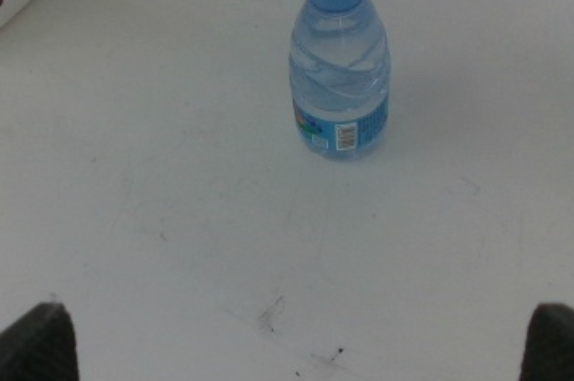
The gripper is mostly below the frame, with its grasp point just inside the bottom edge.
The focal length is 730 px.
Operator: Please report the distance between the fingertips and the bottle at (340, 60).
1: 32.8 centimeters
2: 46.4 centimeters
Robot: 1: 32.8 centimeters
